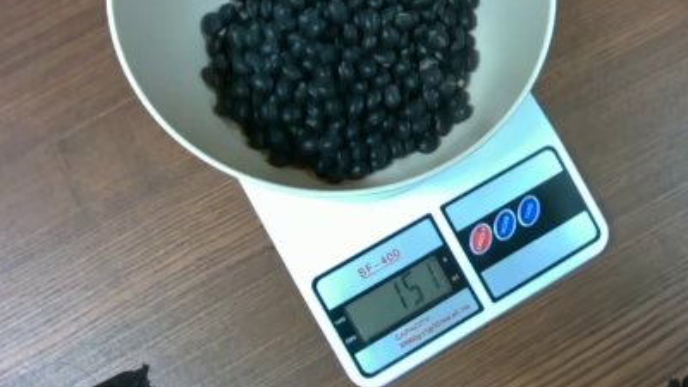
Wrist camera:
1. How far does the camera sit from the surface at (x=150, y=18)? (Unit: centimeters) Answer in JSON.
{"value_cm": 24}
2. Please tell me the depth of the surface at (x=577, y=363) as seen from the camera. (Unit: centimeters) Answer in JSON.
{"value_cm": 28}
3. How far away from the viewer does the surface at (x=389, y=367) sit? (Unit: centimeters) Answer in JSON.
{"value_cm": 27}
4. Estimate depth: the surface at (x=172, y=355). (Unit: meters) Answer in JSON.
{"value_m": 0.29}
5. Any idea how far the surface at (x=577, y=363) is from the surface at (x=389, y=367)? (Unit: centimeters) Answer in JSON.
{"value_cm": 10}
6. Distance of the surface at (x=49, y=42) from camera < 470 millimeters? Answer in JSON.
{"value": true}
